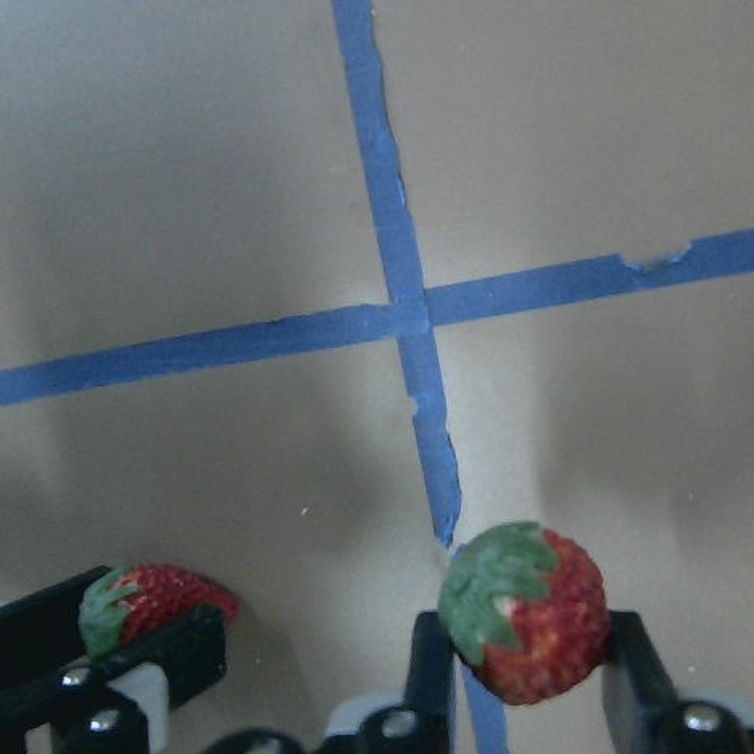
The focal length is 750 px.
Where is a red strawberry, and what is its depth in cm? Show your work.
Pixel: (524, 613)
Edges: (472, 541), (582, 678)
Size in the image = √((582 − 472)² + (678 − 541)²) = 176 px
Physical size ≈ 3.3 cm
Distance from the camera = focal length × physical size / size in the image = 750 × 3.3 / 176 = 14.1 cm
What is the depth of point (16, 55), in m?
0.196
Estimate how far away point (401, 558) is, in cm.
20.3
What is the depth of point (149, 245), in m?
0.199
